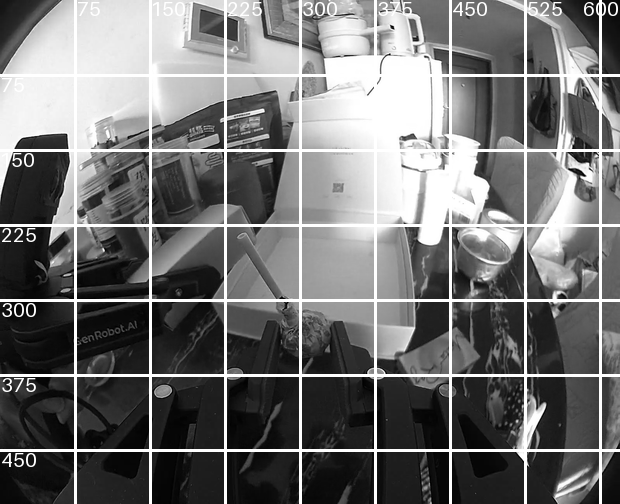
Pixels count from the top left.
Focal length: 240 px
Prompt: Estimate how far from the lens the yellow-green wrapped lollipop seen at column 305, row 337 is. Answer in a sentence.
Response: The estimated depth of the yellow-green wrapped lollipop seen at column 305, row 337 from the camera is 4.1 inches.

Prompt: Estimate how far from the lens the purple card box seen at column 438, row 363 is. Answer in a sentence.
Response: The estimated depth of the purple card box seen at column 438, row 363 from the camera is 8.1 inches.

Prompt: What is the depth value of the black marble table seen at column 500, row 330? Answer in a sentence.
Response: From where the picture was taken, the black marble table seen at column 500, row 330 is about 9.1 inches away.

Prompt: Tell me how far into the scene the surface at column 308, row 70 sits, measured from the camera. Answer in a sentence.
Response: The range from the camera to the surface at column 308, row 70 is 21.5 inches.

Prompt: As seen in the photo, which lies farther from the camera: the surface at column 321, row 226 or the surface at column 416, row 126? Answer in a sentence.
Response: From the camera's viewpoint, the farther of the surface at column 321, row 226 and the surface at column 416, row 126 is the surface at column 416, row 126.

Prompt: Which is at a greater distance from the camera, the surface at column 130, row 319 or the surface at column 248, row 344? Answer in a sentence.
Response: Out of the surface at column 130, row 319 and the surface at column 248, row 344, the one further from the camera is the surface at column 248, row 344.

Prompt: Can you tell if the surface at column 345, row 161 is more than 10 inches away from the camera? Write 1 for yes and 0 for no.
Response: 1

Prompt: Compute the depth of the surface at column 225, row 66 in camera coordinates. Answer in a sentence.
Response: The scene depth at the surface at column 225, row 66 is 17.8 inches.

